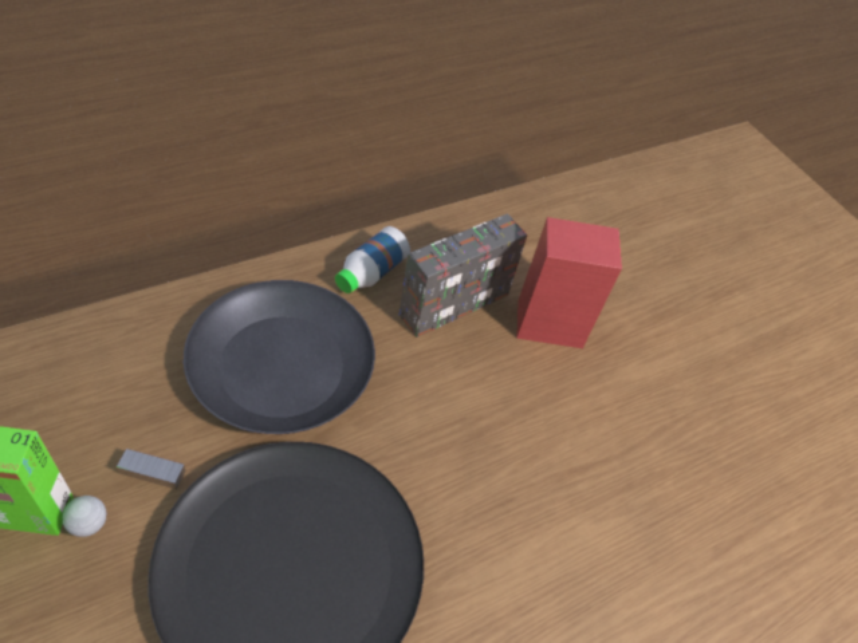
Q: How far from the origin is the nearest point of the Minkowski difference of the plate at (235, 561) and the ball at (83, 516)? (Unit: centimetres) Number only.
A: 6
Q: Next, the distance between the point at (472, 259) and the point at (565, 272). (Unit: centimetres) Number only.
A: 11
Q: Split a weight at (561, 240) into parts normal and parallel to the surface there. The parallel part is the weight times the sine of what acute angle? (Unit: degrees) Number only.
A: 0
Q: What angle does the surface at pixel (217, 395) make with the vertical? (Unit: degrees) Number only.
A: 58
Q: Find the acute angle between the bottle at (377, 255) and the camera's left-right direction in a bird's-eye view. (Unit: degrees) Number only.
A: 51
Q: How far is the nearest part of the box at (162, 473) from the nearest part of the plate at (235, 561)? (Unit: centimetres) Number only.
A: 2
